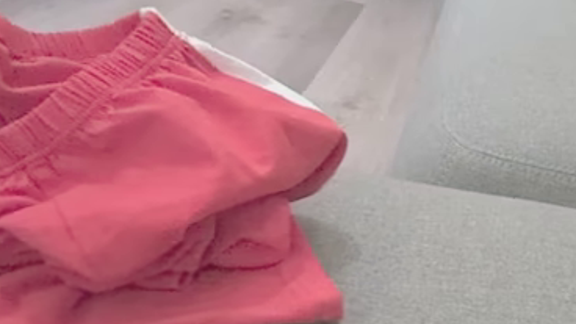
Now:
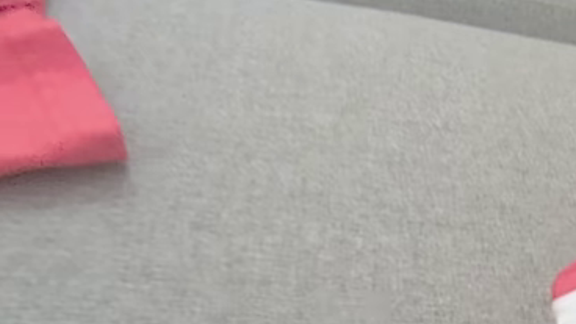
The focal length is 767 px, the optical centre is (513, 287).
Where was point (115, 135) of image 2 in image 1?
[336, 301]
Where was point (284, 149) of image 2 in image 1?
[449, 315]
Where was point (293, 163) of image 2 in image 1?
out of view
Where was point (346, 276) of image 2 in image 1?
out of view
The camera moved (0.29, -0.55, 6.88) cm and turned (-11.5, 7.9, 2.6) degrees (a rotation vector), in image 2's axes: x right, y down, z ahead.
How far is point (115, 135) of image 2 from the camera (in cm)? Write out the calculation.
Same point in image 1: (336, 301)
Lens distortion: small
Without the rotation = (336, 301) rotated by (11.5, -7.9, -2.6) degrees = (213, 154)
Parallax in x = 213 - 115 = 98 px
Pixels from centre = 213 - 513 = -300 px
Depth = (focal length * move right - pixels from centre * move ahead) / parallax = (767 * 0.29 - (-300) * 6.88) / 98 = (222.43 - (-2064)) / 98 = 2286.43 / 98 = 23.3 cm
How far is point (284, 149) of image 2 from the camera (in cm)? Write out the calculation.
Same point in image 1: (449, 315)
Lens distortion: small
Without the rotation = (449, 315) rotated by (11.5, -7.9, -2.6) degrees = (337, 164)
Parallax in x = 337 - 284 = 53 px
Pixels from centre = 337 - 513 = -176 px
Depth = (focal length * move right - pixels from centre * move ahead) / parallax = (767 * 0.29 - (-176) * 6.88) / 53 = (222.43 - (-1210.88)) / 53 = 1433.31 / 53 = 27.0 cm
